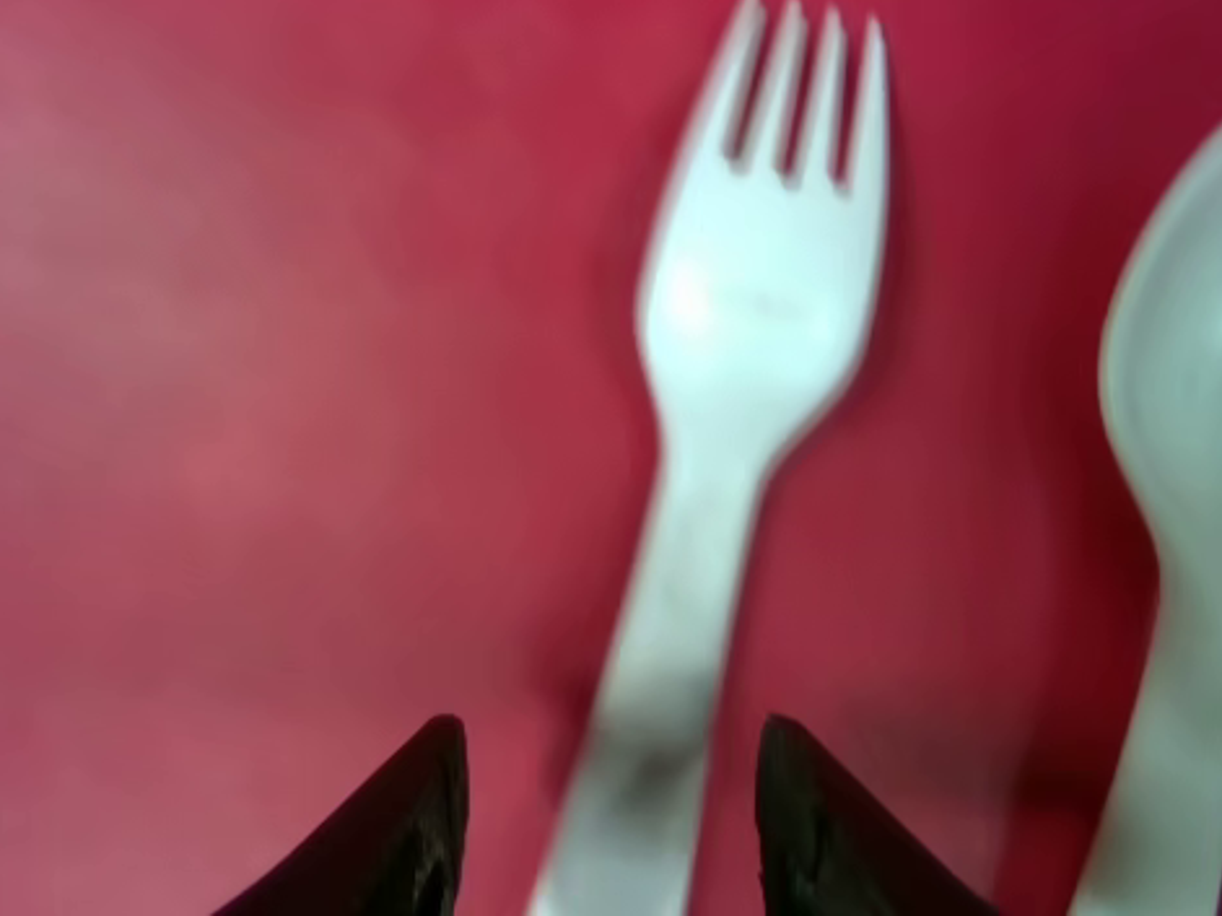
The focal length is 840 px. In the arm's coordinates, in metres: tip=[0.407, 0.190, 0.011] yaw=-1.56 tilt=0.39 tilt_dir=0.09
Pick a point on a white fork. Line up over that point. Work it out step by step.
White fork: at (761, 271)
Where the gripper would land: (612, 727)
Offset right in the picture ≈ 0.017 m
Offset up in the picture ≈ 0.056 m
Picture right, in the arm's axes = (cos(yaw), sin(yaw)) = (cos(-1.56), sin(-1.56)) = (0.011, -1.000)
Picture up, in the arm's axes = (-sin(yaw), cos(yaw)) = (1.000, 0.011)
Move = offset right * picture right + offset up * picture up = 0.017 * (0.011, -1.000) + 0.056 * (1.000, 0.011) = (0.056, -0.016) m
New position = tip + move = (0.407, 0.190) + (0.056, -0.016) = (0.463, 0.174) m
Length of the move = sqrt(0.056^2 + (-0.016)^2) = 0.058 m
Already lined up (within 0.02 m)? 0.058 >= 0.02, so no
